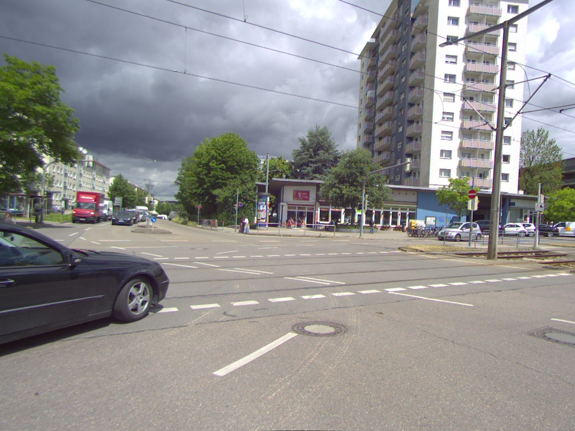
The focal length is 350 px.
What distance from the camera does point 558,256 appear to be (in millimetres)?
16870

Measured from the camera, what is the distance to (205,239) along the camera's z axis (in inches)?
784

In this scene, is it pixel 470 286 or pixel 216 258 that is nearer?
pixel 470 286

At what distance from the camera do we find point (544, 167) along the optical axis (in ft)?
222

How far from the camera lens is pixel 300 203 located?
4955cm

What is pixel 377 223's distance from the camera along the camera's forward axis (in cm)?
4901

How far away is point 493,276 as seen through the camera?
952cm

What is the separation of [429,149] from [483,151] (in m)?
9.20

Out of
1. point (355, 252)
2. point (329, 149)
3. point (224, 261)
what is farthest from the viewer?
point (329, 149)

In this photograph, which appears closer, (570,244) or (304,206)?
(570,244)

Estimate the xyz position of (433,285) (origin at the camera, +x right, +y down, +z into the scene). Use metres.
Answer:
(3.31, 1.53, 7.90)

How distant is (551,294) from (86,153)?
34748 millimetres

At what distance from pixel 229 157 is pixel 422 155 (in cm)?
2998

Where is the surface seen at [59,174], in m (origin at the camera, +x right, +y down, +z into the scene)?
(-49.85, -8.63, 80.00)

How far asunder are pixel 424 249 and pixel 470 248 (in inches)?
146

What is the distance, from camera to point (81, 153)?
2746 cm

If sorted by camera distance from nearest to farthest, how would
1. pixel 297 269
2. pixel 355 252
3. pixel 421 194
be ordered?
pixel 297 269, pixel 355 252, pixel 421 194

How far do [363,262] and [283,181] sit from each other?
127 ft

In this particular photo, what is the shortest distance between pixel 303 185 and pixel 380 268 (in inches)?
1546

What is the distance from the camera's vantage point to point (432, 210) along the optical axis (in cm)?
4912

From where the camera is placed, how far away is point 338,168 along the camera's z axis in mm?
38844

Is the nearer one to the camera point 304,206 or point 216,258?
point 216,258

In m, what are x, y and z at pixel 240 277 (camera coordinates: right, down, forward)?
(-1.09, 1.41, 8.39)
